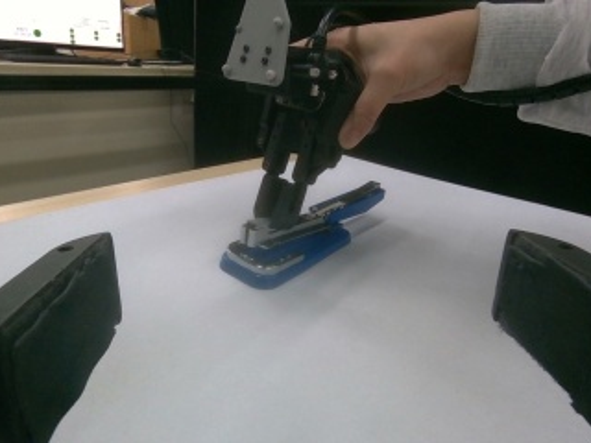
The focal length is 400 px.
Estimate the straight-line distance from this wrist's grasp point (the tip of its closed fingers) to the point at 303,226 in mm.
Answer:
244

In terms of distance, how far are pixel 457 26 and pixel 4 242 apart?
0.404m

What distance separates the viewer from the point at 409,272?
14.24 inches

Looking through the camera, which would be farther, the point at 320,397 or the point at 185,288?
the point at 185,288

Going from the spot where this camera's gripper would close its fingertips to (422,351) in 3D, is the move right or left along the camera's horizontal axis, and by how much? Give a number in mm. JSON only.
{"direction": "right", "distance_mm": 80}

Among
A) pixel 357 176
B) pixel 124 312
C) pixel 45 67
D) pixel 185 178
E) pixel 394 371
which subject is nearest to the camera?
pixel 394 371

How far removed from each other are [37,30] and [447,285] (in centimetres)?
180.3

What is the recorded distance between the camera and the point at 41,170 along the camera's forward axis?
4.602 ft

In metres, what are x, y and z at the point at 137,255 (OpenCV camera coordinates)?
(-0.135, 0.029, 0.333)

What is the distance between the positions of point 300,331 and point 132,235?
7.70 inches

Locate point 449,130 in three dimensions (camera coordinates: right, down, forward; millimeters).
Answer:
(305, -182, 820)

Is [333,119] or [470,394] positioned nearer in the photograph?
[470,394]

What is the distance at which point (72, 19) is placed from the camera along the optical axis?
5.172ft

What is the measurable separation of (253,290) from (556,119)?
0.275 meters

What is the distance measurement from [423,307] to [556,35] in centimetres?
21.7

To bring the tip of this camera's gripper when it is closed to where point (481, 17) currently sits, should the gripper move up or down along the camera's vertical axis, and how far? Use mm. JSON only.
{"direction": "up", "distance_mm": 156}

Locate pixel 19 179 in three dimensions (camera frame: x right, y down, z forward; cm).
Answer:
(-98.6, -14.8, 135.4)

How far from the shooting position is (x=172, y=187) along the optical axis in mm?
500

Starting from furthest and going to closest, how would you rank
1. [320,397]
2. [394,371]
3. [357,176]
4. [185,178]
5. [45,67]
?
[45,67] → [357,176] → [185,178] → [394,371] → [320,397]

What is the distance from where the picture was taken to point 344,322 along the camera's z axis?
28.2cm

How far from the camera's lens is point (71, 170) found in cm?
148.4

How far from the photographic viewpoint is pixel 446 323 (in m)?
0.294

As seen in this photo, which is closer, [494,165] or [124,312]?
[124,312]

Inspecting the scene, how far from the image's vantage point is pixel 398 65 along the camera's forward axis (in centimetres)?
29.1

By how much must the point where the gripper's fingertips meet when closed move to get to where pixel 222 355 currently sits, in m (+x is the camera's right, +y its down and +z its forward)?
(-0.045, 0.073, 0.123)

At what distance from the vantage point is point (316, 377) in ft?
0.754

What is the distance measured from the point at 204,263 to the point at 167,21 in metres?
1.931
